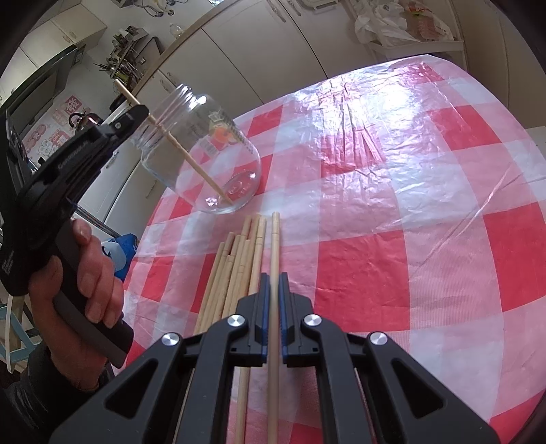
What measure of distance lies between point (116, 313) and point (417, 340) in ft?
0.644

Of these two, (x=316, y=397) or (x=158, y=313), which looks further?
(x=158, y=313)

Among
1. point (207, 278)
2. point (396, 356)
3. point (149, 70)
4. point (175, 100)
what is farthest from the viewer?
point (149, 70)

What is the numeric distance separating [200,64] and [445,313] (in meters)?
1.231

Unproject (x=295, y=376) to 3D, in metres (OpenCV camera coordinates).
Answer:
(0.011, 0.082, 0.096)

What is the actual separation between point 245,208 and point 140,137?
115 millimetres

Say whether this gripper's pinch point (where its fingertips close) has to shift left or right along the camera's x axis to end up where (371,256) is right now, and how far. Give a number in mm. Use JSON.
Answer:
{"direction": "right", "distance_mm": 54}

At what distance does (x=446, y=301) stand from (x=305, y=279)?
85 millimetres

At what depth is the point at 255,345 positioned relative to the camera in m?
0.070

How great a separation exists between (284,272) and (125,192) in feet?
4.174

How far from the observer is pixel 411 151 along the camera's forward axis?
0.126 meters

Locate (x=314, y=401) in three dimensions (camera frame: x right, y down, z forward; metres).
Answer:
(0.021, 0.092, 0.083)

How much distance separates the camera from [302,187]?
0.555 ft

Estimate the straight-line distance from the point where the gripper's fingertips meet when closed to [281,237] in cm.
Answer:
3.9

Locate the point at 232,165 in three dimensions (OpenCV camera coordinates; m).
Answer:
(-0.037, -0.054, 0.173)

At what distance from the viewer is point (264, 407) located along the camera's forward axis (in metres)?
0.091

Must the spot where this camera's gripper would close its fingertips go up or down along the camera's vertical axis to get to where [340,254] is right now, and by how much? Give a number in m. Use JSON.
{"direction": "up", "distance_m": 0.021}

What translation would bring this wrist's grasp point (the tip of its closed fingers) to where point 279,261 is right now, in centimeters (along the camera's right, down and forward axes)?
(0.2, -1.4, 1.5)

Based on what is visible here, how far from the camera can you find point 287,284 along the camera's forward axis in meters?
0.109

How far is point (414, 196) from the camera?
0.111 metres

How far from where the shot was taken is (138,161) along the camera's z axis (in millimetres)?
1088

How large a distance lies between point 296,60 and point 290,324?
41.07 inches

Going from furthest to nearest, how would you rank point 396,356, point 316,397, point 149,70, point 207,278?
point 149,70, point 207,278, point 316,397, point 396,356

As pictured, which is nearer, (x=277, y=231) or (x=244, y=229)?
(x=277, y=231)

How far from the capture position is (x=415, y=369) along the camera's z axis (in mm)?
46

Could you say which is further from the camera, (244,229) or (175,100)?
(244,229)

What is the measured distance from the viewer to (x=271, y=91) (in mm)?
917
